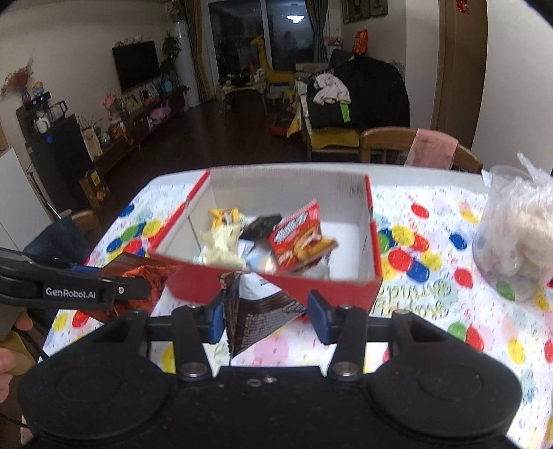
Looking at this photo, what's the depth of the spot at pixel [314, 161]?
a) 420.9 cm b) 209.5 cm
b
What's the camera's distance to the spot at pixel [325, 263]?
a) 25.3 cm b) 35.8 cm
b
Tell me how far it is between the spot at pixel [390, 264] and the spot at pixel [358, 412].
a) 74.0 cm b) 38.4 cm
b
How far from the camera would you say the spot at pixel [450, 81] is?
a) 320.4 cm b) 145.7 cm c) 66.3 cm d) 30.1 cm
b
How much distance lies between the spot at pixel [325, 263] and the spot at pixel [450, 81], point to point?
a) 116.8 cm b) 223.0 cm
b
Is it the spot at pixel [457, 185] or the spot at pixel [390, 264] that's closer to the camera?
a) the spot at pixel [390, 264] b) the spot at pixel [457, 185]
a
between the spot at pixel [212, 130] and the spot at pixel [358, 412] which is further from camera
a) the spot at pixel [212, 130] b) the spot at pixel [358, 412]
a
